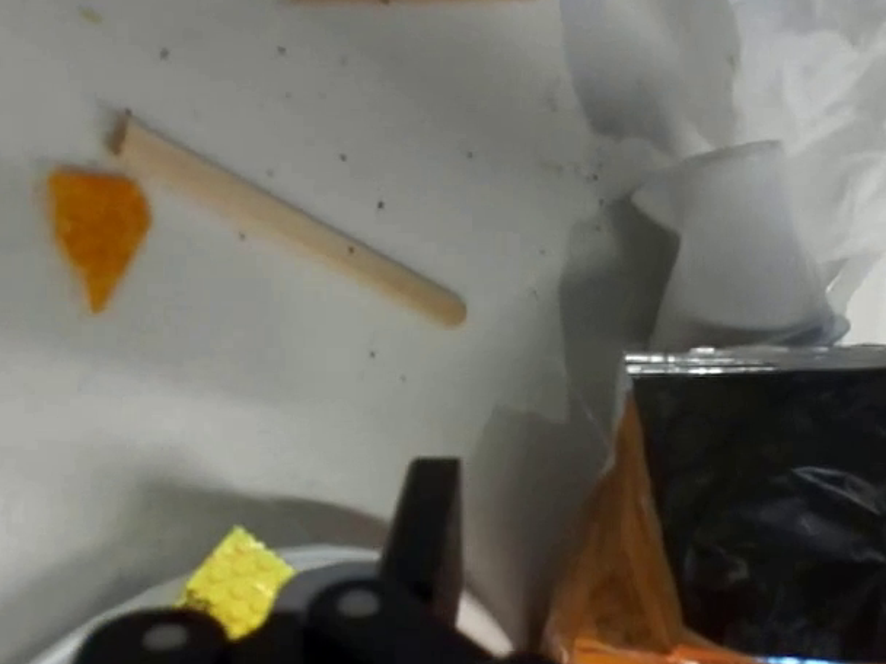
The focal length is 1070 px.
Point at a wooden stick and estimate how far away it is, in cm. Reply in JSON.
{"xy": [150, 155], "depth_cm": 16.5}
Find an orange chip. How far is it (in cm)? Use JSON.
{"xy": [99, 203], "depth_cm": 16.3}
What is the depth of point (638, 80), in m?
0.25
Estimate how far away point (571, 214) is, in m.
0.24
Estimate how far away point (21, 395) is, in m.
0.16
